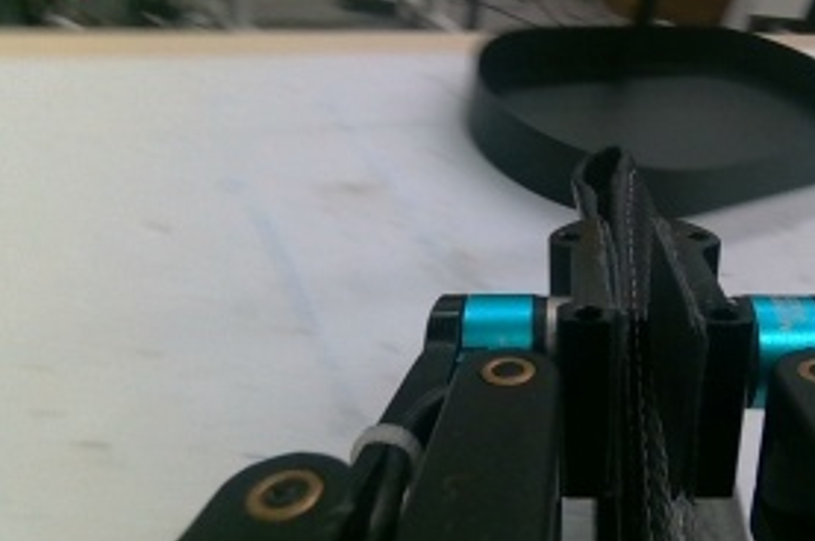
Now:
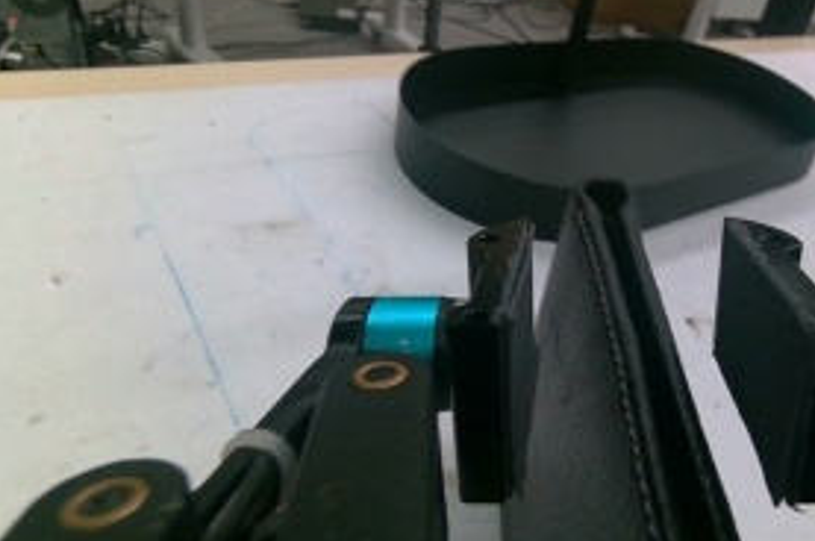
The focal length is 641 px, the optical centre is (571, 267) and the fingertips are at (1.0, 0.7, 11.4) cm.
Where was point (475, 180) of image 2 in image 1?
[551, 156]
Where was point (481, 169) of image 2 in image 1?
[558, 145]
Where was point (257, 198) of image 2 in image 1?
[338, 162]
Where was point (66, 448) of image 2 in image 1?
[183, 382]
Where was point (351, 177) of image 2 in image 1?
[423, 147]
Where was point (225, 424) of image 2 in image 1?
[324, 372]
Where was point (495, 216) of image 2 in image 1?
[564, 192]
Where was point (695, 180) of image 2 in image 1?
[750, 168]
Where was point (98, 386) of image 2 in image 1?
[206, 328]
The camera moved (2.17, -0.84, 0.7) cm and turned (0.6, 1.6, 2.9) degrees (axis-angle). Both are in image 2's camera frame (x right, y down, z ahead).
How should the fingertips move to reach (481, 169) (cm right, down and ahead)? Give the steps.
In image 1: (558, 145)
Lens distortion: small
Corrected for the turn = (558, 145) rotated by (-0.6, -1.6, -2.9) degrees = (534, 153)
Shift in x = 534 - 481 = 53 px
Pixels from centre = 534 - 571 = -37 px
Depth = (focal length × move right - pixels from centre × move ahead) / shift = (641 × 2.17 - (-37) × 0.7) / 53 = (1390.97 - (-25.9)) / 53 = 1416.87 / 53 = 26.7 cm
Right of the camera = (x - centre x) × depth / focal length = (481 - 571) × 26.7 / 641 = -3.7 cm
Down from the camera = (y - centre y) × depth / focal length = (169 - 267) × 26.7 / 641 = -4.1 cm
From the fingertips = (right, down, depth) - fingertips = (-3.7, -4.1, 26.7) - (1.0, 0.7, 11.4) = (-4.7, -4.8, 15.3) cm
Is that point where the fingertips would close? no
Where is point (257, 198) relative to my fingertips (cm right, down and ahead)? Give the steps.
In image 1: (338, 162)
Lens distortion: small
Corrected for the turn = (338, 162) rotated by (-0.6, -1.6, -2.9) degrees = (313, 180)
Shift in x = 313 - 257 = 56 px
Pixels from centre = 313 - 571 = -258 px
Depth = (focal length × move right - pixels from centre × move ahead) / shift = (641 × 2.17 - (-258) × 0.7) / 56 = (1390.97 - (-180.6)) / 56 = 1571.57 / 56 = 28.1 cm
Right of the camera = (x - centre x) × depth / focal length = (257 - 571) × 28.1 / 641 = -13.8 cm
Down from the camera = (y - centre y) × depth / focal length = (198 - 267) × 28.1 / 641 = -3.0 cm
From the fingertips = (right, down, depth) - fingertips = (-13.8, -3.0, 28.1) - (1.0, 0.7, 11.4) = (-14.8, -3.7, 16.7) cm
Is that point where the fingertips would close? no
